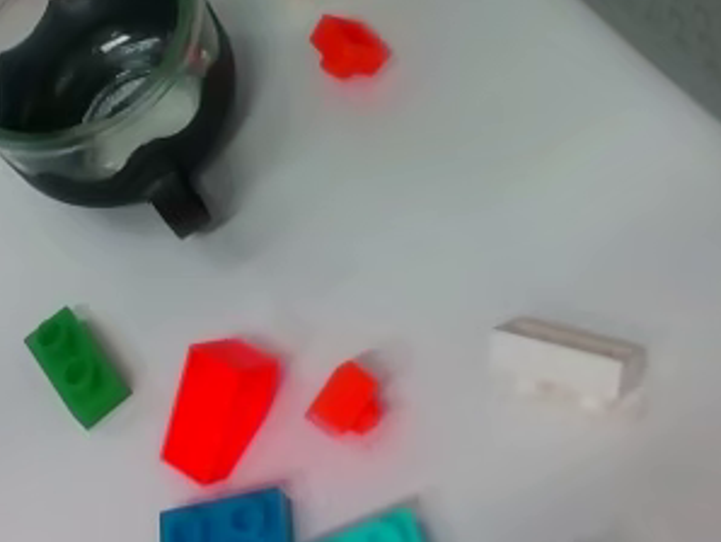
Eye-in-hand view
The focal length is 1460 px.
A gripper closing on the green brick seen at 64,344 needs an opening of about 0.6 inches.
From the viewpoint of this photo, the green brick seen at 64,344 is 15.8 inches away.
